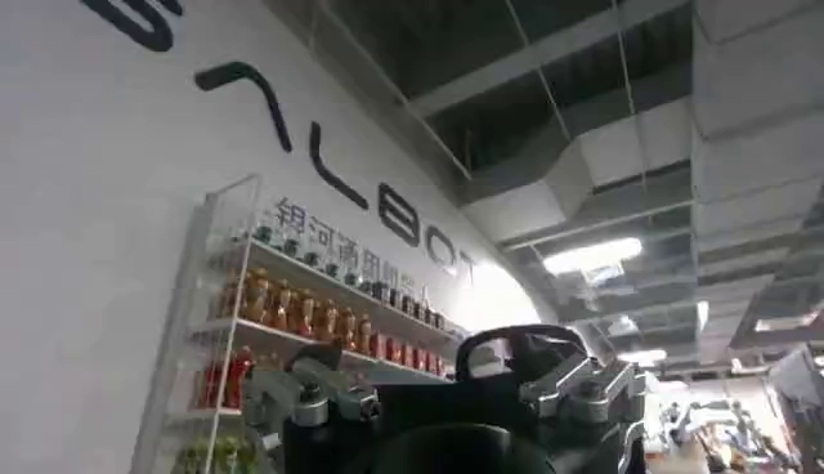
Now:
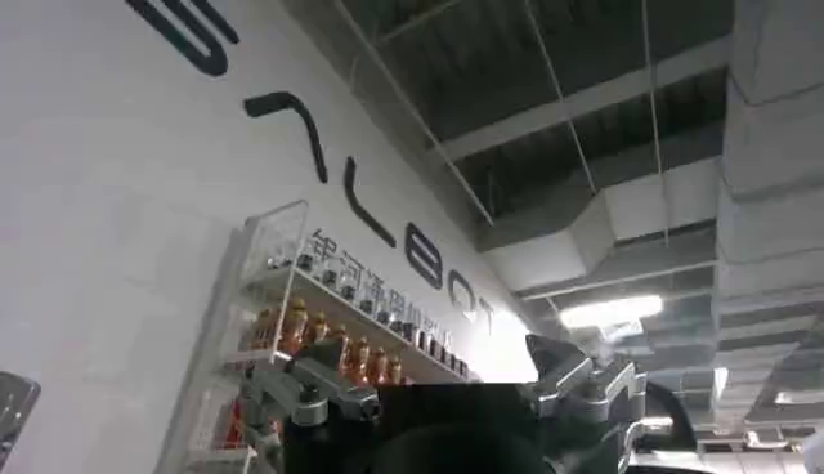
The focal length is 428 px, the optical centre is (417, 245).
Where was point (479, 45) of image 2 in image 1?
out of view
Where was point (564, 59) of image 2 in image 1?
[532, 2]
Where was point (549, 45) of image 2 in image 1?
out of view
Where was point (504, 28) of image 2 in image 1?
out of view
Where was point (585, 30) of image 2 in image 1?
out of view
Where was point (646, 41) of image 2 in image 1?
out of view
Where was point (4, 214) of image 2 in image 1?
out of view
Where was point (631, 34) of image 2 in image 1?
out of view
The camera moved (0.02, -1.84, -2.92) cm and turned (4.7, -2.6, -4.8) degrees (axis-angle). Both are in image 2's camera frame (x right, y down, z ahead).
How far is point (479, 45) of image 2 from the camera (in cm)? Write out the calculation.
Same point in image 1: out of view, so can't triangulate
Depth ≈ 275.6 cm
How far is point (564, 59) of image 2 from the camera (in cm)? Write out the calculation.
Same point in image 1: (532, 2)
Lens distortion: small
Without the rotation = (532, 2) rotated by (-4.7, 2.6, 4.8) degrees = (566, 54)
Parallax in y = 54 - 59 = -5 px, too small to triangulate
Depth ≈ 263.2 cm
